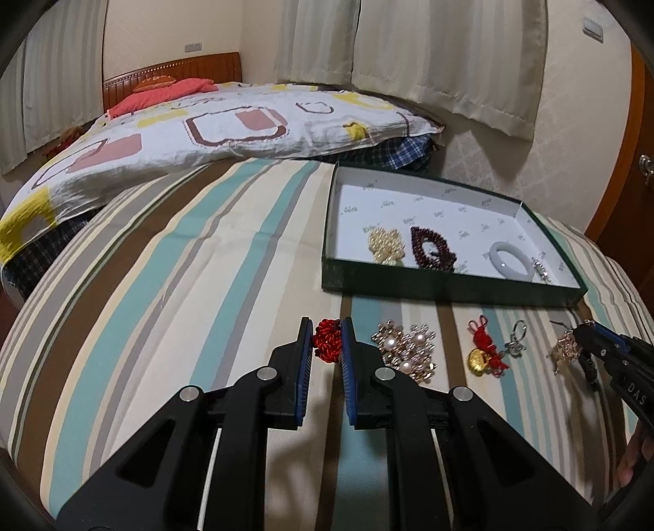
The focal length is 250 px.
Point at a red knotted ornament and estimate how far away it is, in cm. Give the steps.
Location: (325, 343)
Edge pixels: (327, 318), (328, 363)
Apparent size = sqrt((328 - 327)**2 + (363 - 318)**2) = 45 px
Actual size ~ 2.2 cm
Depth = focal length * actual size / apparent size = 250 * 2.2 / 45 = 12.2 cm
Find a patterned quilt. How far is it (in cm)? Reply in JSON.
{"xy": [212, 135], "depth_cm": 48.6}
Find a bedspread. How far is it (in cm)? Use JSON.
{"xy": [184, 262], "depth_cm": 21.7}
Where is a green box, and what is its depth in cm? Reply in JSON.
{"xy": [449, 286], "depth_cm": 19.2}
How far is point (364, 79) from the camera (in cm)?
96.6
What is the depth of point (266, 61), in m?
1.619
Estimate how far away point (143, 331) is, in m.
0.157
